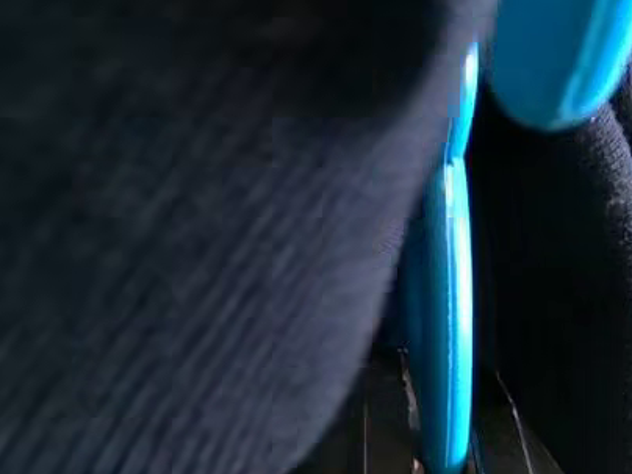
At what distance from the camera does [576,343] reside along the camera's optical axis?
0.09 m

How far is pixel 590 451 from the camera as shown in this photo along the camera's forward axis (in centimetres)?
8.8

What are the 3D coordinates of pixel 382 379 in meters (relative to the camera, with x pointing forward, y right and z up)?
(0.076, 0.008, -0.017)

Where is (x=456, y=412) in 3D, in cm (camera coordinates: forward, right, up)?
(6.9, 1.6, -1.9)

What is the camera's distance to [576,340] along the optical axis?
8.5 centimetres

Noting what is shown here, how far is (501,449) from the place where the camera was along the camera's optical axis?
0.230ft

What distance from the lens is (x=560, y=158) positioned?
78mm

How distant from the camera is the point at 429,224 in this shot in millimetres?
66

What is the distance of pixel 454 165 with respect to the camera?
65mm

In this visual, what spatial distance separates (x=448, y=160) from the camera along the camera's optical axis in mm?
65

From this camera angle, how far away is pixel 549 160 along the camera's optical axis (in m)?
0.08

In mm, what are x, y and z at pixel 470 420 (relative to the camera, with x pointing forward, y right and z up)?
(73, 18, -22)
